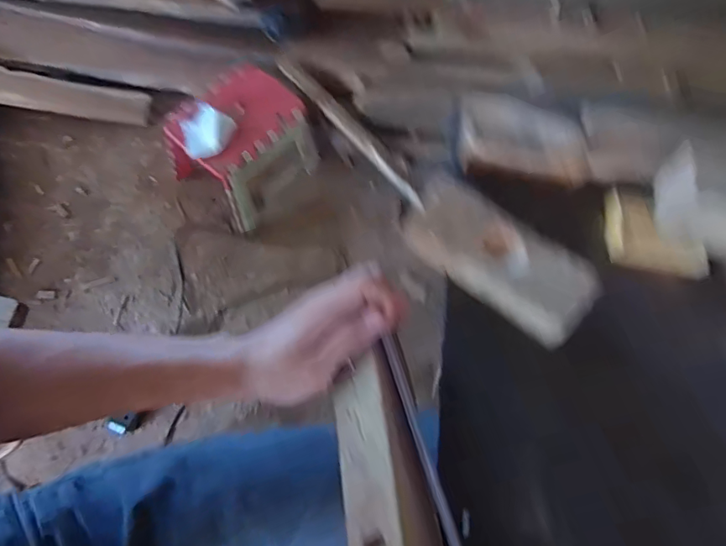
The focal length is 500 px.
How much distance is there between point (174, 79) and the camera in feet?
4.47

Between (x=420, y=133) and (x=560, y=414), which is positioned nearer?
(x=560, y=414)

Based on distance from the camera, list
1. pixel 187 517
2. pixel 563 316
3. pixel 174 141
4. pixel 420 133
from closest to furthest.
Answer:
pixel 563 316, pixel 187 517, pixel 174 141, pixel 420 133

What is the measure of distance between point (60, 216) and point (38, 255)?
10.9 cm

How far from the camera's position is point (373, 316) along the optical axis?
1.151ft

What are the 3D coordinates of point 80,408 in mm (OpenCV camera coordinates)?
(-209, 100, 368)

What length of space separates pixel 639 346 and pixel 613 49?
3.111 ft

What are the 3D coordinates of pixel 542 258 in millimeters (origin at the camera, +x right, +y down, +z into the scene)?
(129, -11, 366)

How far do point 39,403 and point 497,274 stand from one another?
0.34m

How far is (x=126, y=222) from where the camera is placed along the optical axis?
119.9 centimetres

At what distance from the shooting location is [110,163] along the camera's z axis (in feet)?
4.06

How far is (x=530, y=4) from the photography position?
1079mm

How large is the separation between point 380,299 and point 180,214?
38.44 inches

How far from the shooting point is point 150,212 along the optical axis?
3.932 ft

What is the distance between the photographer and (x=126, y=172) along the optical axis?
1.23 metres

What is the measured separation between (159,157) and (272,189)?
0.983 ft

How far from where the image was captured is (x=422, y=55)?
116.3cm

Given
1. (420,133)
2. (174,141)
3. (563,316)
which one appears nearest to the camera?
(563,316)

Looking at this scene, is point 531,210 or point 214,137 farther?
point 214,137

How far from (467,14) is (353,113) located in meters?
0.33

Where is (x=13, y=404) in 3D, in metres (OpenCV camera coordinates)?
(-0.245, 0.092, 0.345)

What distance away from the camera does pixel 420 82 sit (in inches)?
46.43

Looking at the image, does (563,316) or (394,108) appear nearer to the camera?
(563,316)
